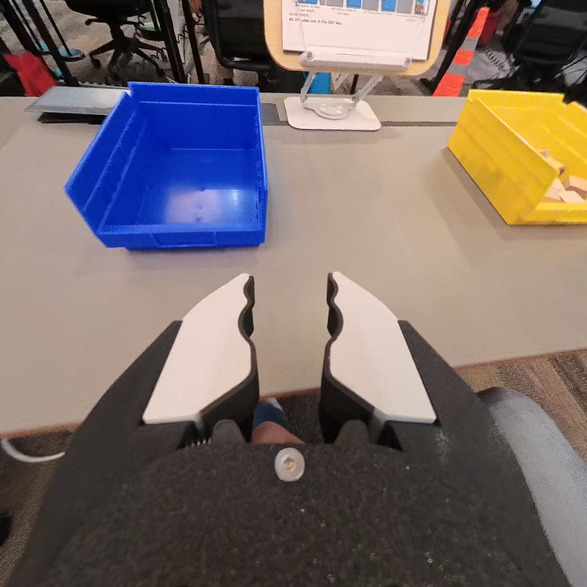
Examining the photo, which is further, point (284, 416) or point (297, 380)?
point (284, 416)

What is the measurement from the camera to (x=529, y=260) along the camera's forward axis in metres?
0.389

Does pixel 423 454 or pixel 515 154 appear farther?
pixel 515 154

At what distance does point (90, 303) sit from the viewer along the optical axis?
29.8 centimetres

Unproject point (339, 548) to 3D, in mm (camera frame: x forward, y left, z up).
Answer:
(39, -7, -40)

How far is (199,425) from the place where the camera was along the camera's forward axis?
0.203ft

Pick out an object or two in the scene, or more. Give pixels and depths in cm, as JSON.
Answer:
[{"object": "blue box", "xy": [178, 165], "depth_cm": 45.7}]

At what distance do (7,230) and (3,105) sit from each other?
0.432 m

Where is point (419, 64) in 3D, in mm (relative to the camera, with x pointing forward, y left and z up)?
(484, -248, 450)

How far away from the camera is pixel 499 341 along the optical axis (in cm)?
30.9

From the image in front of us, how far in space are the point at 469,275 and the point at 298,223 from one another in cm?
26.8

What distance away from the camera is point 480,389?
0.961 metres

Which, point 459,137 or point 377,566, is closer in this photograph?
point 377,566

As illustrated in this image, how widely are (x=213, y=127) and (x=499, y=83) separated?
3248mm

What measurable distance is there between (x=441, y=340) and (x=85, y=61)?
3763mm

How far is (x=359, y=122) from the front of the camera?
1.950 ft

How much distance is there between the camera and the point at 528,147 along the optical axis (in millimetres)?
380

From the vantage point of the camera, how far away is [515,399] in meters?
0.217
